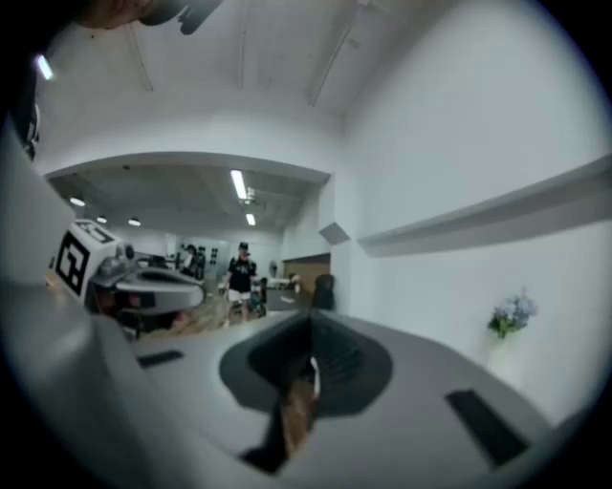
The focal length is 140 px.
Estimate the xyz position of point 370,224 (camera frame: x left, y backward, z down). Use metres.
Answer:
(-0.447, -0.994, -0.114)

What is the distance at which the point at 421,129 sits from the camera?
546mm

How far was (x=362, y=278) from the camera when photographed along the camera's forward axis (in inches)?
44.67

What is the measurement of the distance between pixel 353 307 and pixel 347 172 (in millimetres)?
1226

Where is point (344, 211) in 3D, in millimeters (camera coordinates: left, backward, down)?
(-309, -1205, -251)

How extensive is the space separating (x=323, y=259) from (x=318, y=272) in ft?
1.04

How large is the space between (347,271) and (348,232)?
0.33 m

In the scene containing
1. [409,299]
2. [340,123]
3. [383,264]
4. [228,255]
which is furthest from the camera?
[228,255]

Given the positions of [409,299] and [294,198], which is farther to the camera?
[294,198]

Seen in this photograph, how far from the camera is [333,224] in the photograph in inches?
47.98

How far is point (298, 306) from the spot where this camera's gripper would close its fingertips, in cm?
180.6

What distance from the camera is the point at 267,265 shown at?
22.454 ft

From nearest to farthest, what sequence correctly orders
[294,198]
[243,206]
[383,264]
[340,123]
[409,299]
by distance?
[409,299] < [383,264] < [340,123] < [294,198] < [243,206]

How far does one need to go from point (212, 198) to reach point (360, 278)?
5411mm

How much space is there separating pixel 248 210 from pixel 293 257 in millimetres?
2471

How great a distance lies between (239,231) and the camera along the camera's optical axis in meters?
6.46

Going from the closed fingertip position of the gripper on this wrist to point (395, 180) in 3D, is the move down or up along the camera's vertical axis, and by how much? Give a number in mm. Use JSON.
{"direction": "up", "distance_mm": 426}

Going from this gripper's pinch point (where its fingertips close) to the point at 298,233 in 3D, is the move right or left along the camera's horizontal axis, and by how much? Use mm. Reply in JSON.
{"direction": "left", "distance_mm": 256}

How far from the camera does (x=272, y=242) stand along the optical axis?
7023 millimetres

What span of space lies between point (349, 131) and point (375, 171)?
0.86 metres

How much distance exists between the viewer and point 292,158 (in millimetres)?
1237

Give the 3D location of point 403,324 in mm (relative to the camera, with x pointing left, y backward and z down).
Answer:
(-614, -763, 546)

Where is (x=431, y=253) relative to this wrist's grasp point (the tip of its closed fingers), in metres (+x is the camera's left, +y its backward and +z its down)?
(-0.694, -0.555, 0.020)

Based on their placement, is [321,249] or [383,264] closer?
[383,264]

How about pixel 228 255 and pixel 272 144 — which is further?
pixel 228 255

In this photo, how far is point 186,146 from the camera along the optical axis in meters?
0.94

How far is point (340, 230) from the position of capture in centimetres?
120.1
